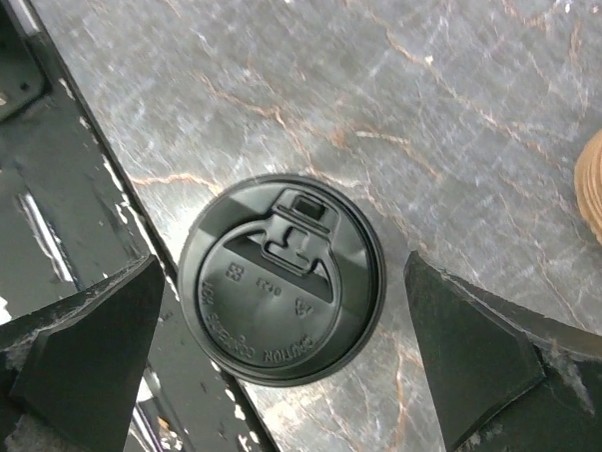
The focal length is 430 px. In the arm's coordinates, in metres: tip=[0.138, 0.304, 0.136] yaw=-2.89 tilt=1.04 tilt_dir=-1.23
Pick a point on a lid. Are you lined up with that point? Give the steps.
Lid: pixel (282, 284)
Going straight down, the gripper lands at: (293, 267)
Gap right in the picture ≈ -0.004 m
Gap up in the picture ≈ -0.006 m
Picture right, in the arm's axes = (cos(yaw), sin(yaw)) = (cos(-2.89), sin(-2.89)) = (-0.969, -0.249)
Picture up, in the arm's axes = (-sin(yaw), cos(yaw)) = (0.249, -0.969)
Move = gap right × picture right + gap up × picture up = -0.004 × (-0.969, -0.249) + (-0.006) × (0.249, -0.969) = (0.002, 0.007) m
New position = tip + move = (0.138, 0.304) + (0.002, 0.007) = (0.140, 0.311) m
Distance to move = √(0.002² + 0.007²) = 0.007 m
Lined up (within 0.02 m)? 0.007 < 0.02, so yes
